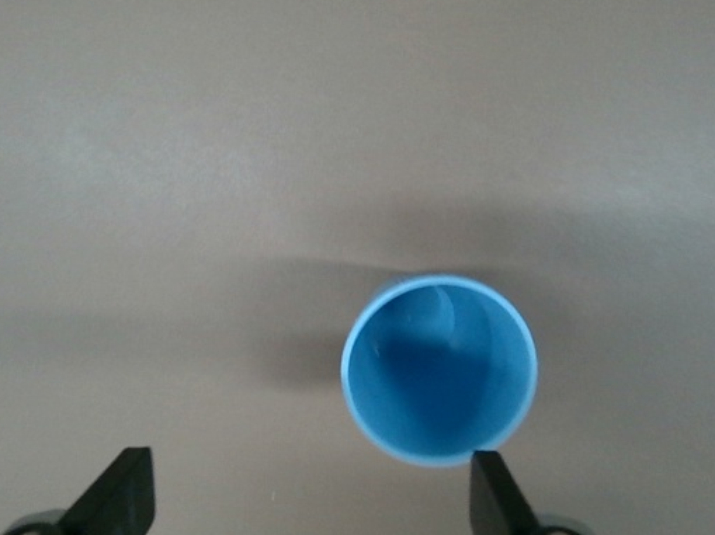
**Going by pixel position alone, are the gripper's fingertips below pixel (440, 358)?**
Yes

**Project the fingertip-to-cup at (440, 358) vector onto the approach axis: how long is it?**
15.8 cm

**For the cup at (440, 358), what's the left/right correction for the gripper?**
Right: 6.6 cm

